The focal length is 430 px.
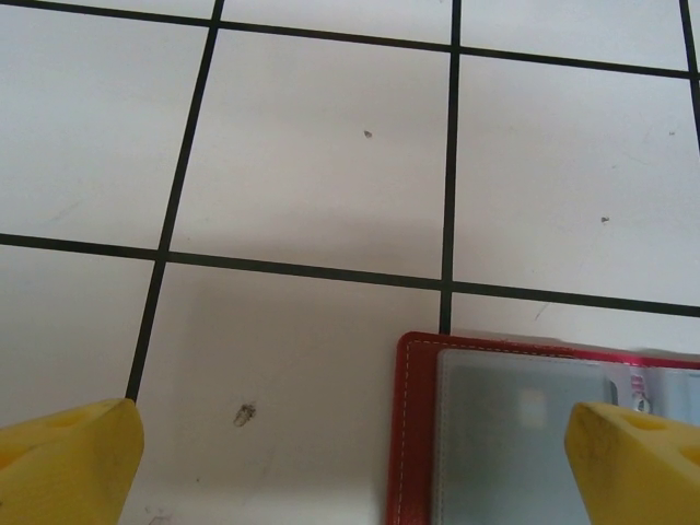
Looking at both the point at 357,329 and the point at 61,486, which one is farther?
the point at 357,329

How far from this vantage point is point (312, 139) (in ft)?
0.539

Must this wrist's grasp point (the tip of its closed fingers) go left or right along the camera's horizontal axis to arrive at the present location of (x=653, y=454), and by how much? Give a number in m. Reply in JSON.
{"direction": "right", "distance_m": 0.048}

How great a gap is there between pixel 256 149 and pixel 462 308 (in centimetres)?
9.5

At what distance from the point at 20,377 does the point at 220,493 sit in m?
0.075

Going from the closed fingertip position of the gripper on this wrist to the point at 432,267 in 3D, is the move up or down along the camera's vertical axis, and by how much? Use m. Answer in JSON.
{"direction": "up", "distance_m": 0.033}

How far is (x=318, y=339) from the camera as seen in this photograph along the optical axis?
0.474 feet

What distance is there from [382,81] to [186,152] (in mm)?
81

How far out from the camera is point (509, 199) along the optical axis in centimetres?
16.0

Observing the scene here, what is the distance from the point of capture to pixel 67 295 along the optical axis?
0.477 feet

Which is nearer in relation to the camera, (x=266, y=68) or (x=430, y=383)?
(x=430, y=383)

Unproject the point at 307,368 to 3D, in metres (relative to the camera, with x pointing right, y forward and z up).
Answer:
(-0.013, 0.142, -0.034)

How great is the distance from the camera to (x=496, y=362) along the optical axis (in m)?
0.143

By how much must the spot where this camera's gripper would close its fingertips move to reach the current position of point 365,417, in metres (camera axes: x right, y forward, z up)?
(0.004, 0.045, -0.015)

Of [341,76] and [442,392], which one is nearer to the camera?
[442,392]

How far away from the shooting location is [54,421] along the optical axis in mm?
79

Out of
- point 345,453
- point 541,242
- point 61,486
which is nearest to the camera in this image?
point 61,486

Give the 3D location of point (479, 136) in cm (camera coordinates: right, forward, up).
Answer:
(5.1, 16.7, 5.0)

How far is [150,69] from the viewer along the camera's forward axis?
17.0 centimetres

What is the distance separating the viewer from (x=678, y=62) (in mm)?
179

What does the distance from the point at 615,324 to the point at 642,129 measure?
81 millimetres

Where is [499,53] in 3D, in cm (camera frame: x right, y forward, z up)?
(6.3, 17.8, 8.8)

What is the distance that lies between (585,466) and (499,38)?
6.48 inches

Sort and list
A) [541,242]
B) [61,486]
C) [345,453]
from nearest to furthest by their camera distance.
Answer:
[61,486]
[345,453]
[541,242]

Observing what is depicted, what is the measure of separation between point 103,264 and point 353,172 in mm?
94

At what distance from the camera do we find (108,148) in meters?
0.160

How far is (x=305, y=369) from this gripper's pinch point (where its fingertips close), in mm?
51
